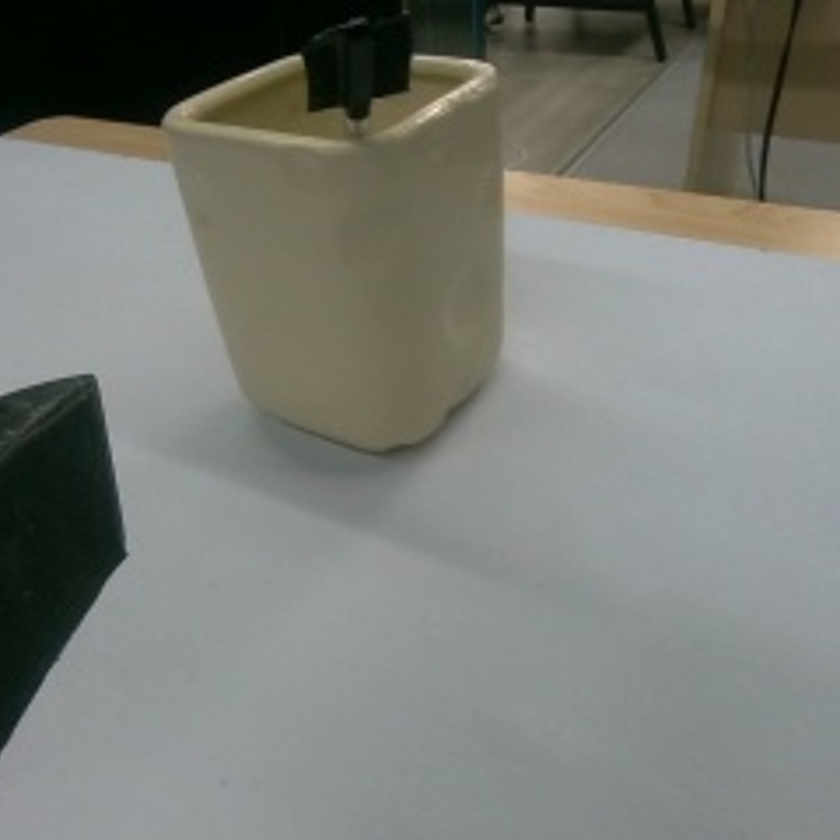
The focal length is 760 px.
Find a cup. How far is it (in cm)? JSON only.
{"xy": [341, 246], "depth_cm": 20.7}
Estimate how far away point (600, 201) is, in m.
0.456
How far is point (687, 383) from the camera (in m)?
0.281
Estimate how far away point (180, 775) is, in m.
0.179
